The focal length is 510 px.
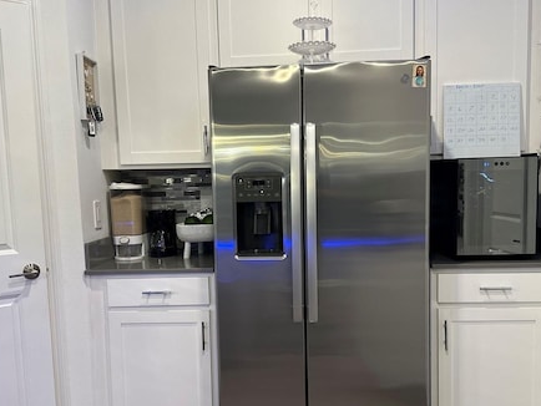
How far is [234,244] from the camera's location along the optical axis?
7.12 feet

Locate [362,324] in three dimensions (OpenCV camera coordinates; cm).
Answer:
(39, 51, 214)

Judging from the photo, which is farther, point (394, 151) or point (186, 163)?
point (186, 163)

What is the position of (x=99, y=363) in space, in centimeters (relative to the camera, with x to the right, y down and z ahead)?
(-82, 76, 238)

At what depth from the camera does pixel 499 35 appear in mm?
2528

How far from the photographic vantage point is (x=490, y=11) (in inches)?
99.6

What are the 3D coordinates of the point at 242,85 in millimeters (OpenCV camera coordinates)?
(-116, -481, 2147)

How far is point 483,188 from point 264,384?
1.30 meters

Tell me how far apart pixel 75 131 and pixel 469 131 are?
1.85 metres

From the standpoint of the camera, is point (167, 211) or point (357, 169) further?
point (167, 211)

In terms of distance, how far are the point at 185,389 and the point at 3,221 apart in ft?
3.60

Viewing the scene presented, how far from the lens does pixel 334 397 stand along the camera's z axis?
85.1 inches

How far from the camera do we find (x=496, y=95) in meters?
2.52

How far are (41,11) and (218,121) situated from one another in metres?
0.91

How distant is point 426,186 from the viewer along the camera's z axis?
2113 mm

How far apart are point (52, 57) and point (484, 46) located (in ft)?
6.54

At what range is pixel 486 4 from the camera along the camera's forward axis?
2.53 metres

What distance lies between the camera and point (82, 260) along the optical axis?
2355mm

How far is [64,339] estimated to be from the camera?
2.30 m

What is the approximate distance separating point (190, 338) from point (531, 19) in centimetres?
220

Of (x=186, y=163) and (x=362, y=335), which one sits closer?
(x=362, y=335)
